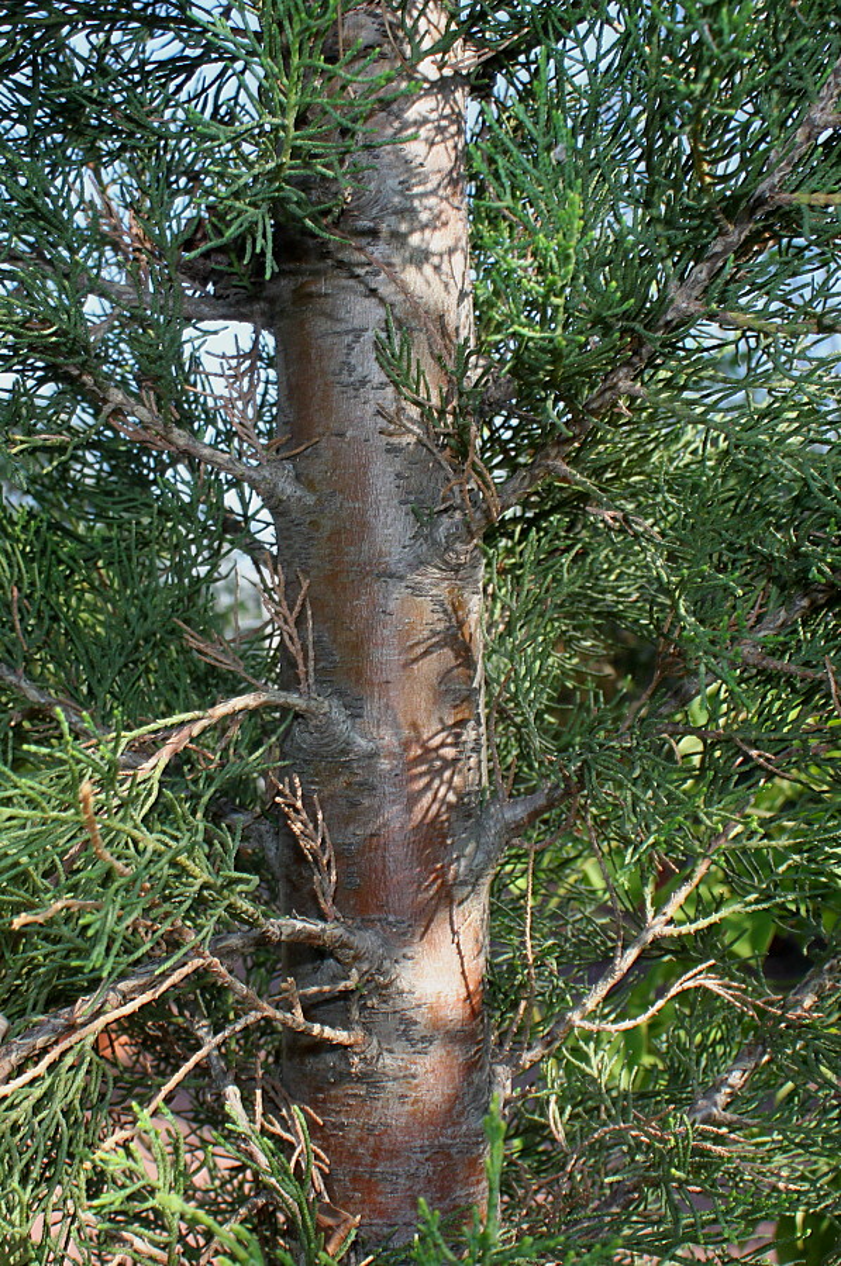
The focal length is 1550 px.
### From the camera, how far is the surface at 830,221? Measure in cm.
Estimated at 73.4 cm.

### what is distance of the dead branch at 183,441 to the camera
Measure in cm.
It's about 82.8 cm away.

### How far off is the bare twig at 626,956 from whoever took this picture? Measure in cm.
85.5 cm.

### How far does the surface at 297,527 lie from the point of view of this shot? Measure in cm.
Around 84.2 cm.

